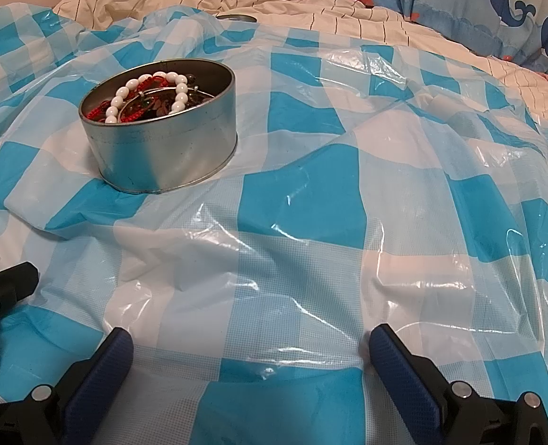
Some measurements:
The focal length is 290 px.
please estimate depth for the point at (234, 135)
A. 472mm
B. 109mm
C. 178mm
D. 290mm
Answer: C.
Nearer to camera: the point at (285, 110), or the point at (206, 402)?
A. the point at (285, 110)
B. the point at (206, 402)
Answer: B.
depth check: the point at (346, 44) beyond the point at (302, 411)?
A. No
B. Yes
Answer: B.
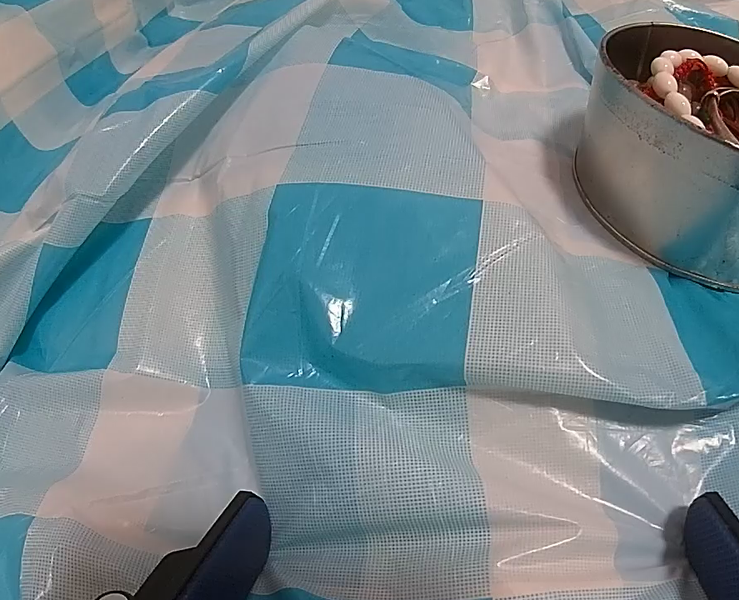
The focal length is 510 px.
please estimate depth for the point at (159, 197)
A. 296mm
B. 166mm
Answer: B.
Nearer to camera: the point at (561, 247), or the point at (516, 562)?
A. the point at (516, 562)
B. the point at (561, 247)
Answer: A.
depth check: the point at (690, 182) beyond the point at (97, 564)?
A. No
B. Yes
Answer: B.
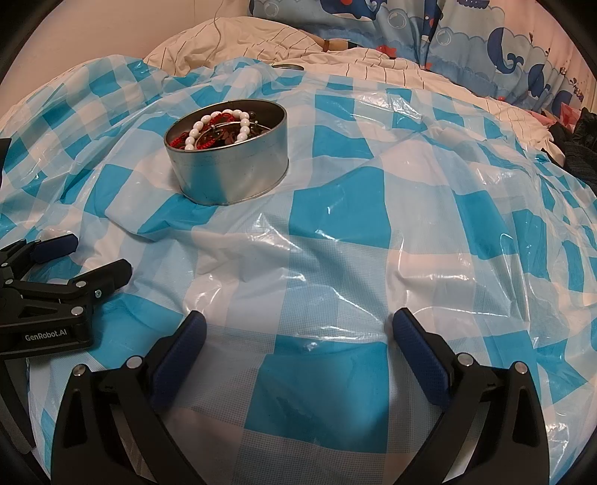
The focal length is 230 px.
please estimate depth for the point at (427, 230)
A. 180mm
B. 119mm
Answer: B.
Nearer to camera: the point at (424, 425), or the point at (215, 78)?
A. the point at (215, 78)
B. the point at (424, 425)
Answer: B.
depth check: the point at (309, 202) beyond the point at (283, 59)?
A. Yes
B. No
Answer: B.
